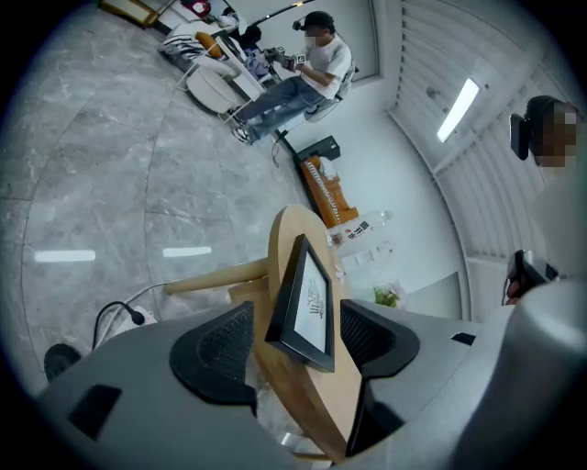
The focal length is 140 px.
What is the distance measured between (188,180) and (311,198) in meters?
2.35

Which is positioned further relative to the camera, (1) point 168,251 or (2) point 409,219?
(2) point 409,219

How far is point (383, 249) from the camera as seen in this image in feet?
7.75

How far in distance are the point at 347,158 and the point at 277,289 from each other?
135.49 inches

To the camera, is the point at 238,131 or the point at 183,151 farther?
the point at 238,131

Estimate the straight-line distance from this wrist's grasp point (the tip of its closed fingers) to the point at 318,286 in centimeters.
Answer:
10.1

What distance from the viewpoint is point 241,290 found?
0.642 feet

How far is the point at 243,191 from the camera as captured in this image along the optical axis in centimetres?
88.5

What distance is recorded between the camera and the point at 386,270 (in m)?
2.51

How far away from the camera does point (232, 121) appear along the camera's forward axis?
1039 millimetres

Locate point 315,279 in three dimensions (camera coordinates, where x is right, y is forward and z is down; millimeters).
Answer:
(28, 202, 68)

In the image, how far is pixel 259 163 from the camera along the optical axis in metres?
1.25

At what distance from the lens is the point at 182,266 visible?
396mm

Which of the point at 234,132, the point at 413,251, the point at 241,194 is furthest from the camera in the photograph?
the point at 413,251

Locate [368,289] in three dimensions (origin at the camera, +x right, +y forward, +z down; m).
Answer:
(1.504, 2.623, 1.166)

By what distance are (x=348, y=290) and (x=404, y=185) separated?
10.045 ft

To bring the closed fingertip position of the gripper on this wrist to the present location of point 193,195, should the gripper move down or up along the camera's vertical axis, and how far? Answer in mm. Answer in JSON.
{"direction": "up", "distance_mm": 229}

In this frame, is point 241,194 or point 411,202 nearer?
point 241,194

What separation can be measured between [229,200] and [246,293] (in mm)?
688

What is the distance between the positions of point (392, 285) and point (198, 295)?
66.4 centimetres

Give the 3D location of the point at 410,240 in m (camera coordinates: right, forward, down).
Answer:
(2.291, 2.341, 0.134)

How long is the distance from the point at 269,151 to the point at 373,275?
9.556 ft

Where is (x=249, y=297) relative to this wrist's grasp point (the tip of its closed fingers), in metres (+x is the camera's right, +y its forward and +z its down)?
(-0.077, 0.075, 0.039)

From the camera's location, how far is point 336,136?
2.90 m

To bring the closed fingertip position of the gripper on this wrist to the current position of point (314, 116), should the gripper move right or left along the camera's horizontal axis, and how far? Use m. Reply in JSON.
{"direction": "right", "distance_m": 0.172}

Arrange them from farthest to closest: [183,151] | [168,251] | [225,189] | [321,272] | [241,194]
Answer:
[241,194] → [225,189] → [183,151] → [168,251] → [321,272]

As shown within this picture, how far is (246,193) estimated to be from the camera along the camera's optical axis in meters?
0.90
